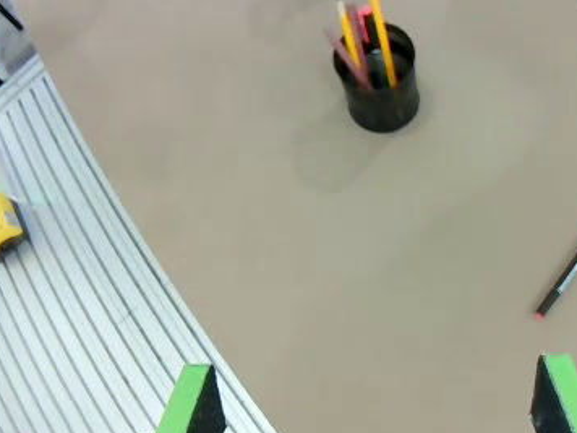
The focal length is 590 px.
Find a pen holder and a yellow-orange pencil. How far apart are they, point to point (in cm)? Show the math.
Pen holder: pixel (384, 107), depth ≈ 60.0 cm
Yellow-orange pencil: pixel (391, 75), depth ≈ 61.0 cm
Offset across the image ≈ 3.7 cm
Depth offset = 61.0 - 60.0 = 1.0 cm
Straight-line distance = √(offset across the image² + depth offset²) = √(3.7² + 1.0²) = 3.8 cm
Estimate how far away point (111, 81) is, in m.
0.723
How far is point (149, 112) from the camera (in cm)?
70.1
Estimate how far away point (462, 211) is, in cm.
61.5
